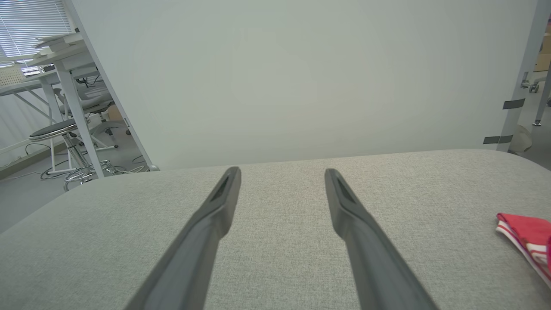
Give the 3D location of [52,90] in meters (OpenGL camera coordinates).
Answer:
(-1.623, 0.464, -1.472)

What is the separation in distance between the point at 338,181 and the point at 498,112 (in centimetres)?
66.6

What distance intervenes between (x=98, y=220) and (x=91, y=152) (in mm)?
1056

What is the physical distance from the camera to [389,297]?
0.176 ft

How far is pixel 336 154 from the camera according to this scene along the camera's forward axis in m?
0.651

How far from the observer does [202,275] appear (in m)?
0.064

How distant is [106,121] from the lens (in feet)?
8.059

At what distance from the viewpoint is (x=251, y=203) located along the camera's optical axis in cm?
34.2

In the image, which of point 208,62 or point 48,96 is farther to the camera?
point 48,96

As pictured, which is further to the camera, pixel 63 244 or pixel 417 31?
pixel 417 31

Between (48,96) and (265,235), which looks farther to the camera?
(48,96)

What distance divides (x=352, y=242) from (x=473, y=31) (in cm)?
61.2

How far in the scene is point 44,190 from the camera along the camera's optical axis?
1517 millimetres

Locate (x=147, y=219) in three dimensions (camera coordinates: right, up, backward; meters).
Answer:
(-0.213, -0.111, -0.353)

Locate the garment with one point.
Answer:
(527,235)

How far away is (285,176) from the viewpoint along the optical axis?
40.4cm

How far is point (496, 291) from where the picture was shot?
173 millimetres

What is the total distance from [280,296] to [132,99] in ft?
2.711
